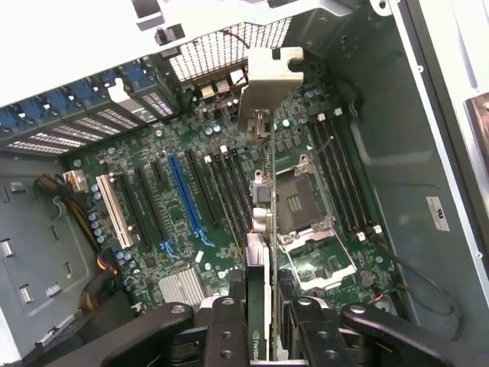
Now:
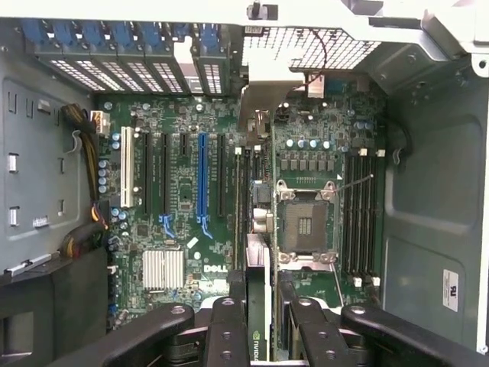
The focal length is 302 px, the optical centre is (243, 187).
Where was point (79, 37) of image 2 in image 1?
[23, 115]
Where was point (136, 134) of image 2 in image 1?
[111, 179]
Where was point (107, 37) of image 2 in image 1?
[46, 106]
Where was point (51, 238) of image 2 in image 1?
[69, 300]
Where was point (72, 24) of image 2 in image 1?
[12, 107]
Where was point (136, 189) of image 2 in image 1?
[130, 227]
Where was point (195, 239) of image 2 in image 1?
[201, 252]
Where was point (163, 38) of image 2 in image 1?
[96, 89]
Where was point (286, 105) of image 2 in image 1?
[235, 101]
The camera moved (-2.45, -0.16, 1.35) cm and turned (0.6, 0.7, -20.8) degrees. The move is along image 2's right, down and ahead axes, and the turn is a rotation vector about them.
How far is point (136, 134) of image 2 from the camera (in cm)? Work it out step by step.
Match in image 1: (111, 179)
Lens distortion: small
Without the rotation = (111, 179) rotated by (-0.6, -0.7, 20.8) degrees = (118, 135)
Disparity in x = 118 - 136 = -18 px
Pixels from centre = 118 - 243 = -125 px
Depth = (focal length · move right - pixels from centre · move ahead) / disparity = (302 · (-2.45) - (-125) · 1.35) / (-18) = (-739.9 - (-168.75)) / (-18) = -571.15 / (-18) = 31.7 cm
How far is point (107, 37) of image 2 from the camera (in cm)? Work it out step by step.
Match in image 1: (46, 106)
Lens distortion: small
Without the rotation = (46, 106) rotated by (-0.6, -0.7, 20.8) degrees = (83, 43)
Disparity in x = 83 - 107 = -24 px
Pixels from centre = 83 - 243 = -160 px
Depth = (focal length · move right - pixels from centre · move ahead) / disparity = (302 · (-2.45) - (-160) · 1.35) / (-24) = (-739.9 - (-216)) / (-24) = -523.9 / (-24) = 21.8 cm
